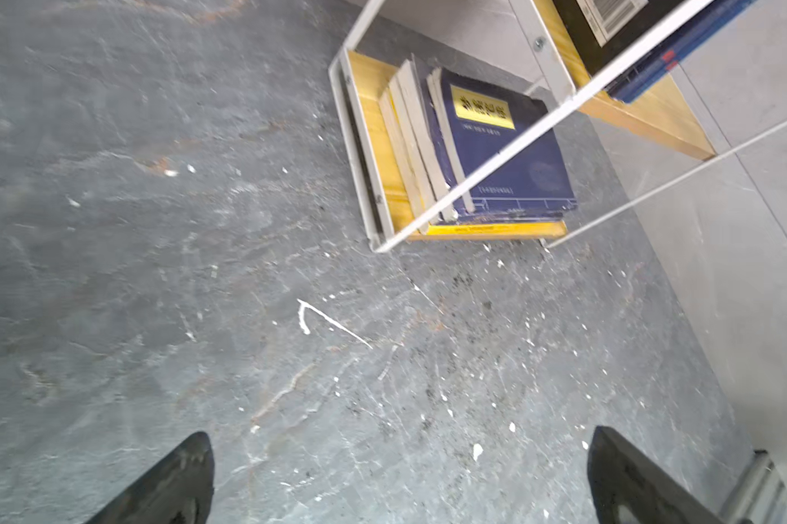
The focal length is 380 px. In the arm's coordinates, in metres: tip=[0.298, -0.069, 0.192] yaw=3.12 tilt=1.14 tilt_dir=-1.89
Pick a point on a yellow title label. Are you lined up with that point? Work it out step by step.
Yellow title label: at (480, 108)
Going straight down, the gripper lands at: (241, 488)
Offset right in the picture ≈ 0.133 m
Offset up in the picture ≈ 0.289 m
Picture right, in the arm's axes = (cos(yaw), sin(yaw)) = (cos(3.12), sin(3.12)) = (-1.000, 0.022)
Picture up, in the arm's axes = (-sin(yaw), cos(yaw)) = (-0.022, -1.000)
Move = offset right × picture right + offset up × picture up = 0.133 × (-1.000, 0.022) + 0.289 × (-0.022, -1.000) = (-0.139, -0.286) m
New position = tip + move = (0.298, -0.069) + (-0.139, -0.286) = (0.159, -0.355) m
Length of the move = √((-0.139)² + (-0.286)²) = 0.318 m
Lined up (within 0.02 m)? 0.318 ≥ 0.02, so no
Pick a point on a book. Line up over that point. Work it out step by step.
Book: at (732, 3)
Going straight down, the gripper lands at: (241, 488)
Offset right in the picture ≈ 0.131 m
Offset up in the picture ≈ 0.183 m
Picture right, in the arm's axes = (cos(yaw), sin(yaw)) = (cos(3.12), sin(3.12)) = (-1.000, 0.022)
Picture up, in the arm's axes = (-sin(yaw), cos(yaw)) = (-0.022, -1.000)
Move = offset right × picture right + offset up × picture up = 0.131 × (-1.000, 0.022) + 0.183 × (-0.022, -1.000) = (-0.135, -0.180) m
New position = tip + move = (0.298, -0.069) + (-0.135, -0.180) = (0.163, -0.249) m
Length of the move = √((-0.135)² + (-0.180)²) = 0.225 m
Lined up before the move (within 0.02 m)? 0.225 ≥ 0.02, so no
